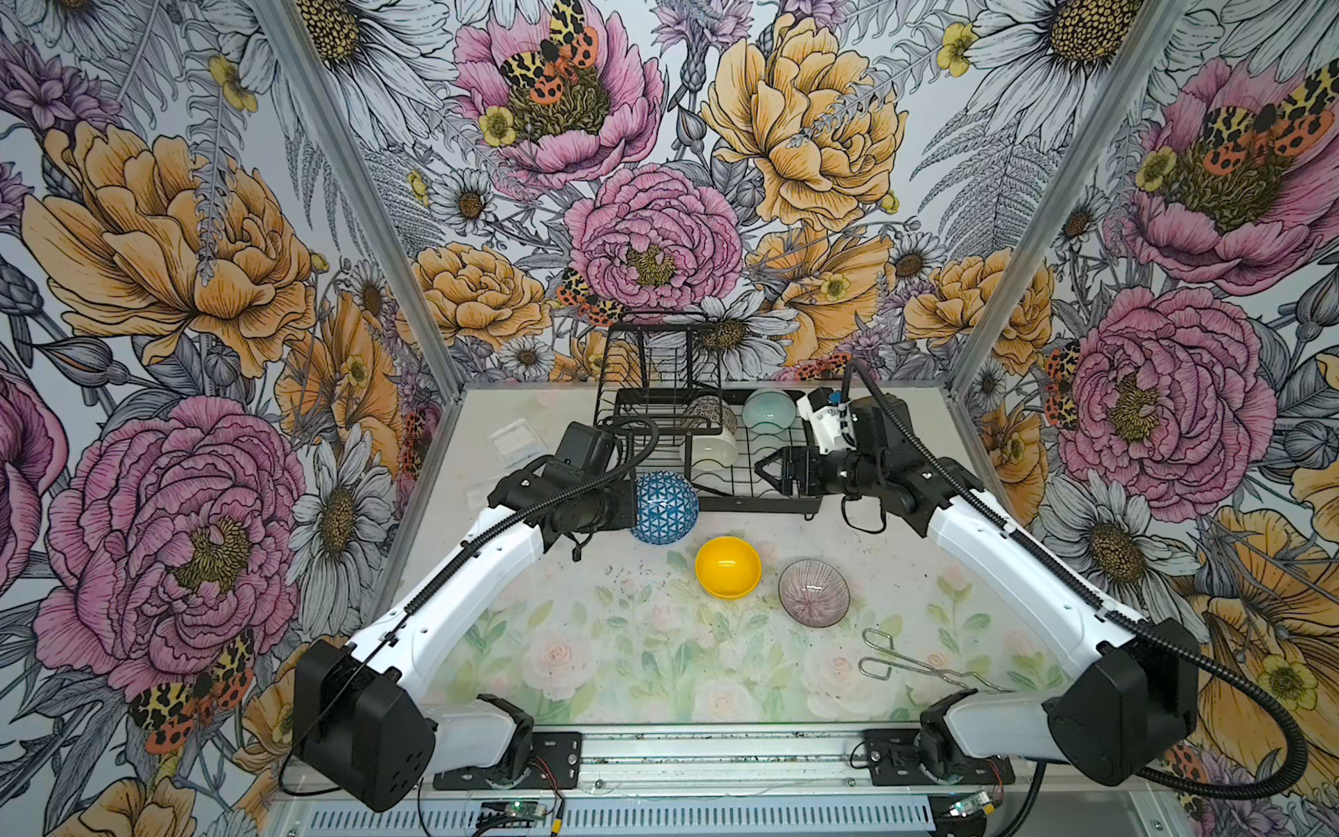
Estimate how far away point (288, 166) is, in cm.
76.1
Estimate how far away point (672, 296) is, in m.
1.095
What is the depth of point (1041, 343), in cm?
99.7
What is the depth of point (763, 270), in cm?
105.4
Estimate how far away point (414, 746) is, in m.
0.434
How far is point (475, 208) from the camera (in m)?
0.950
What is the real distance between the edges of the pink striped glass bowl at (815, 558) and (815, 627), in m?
0.111
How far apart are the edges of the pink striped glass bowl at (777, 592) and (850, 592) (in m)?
0.119
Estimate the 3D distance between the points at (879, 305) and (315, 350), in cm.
103.3
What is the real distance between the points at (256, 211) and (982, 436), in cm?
136.6
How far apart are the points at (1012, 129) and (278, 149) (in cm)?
111.2
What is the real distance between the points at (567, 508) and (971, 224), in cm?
90.7
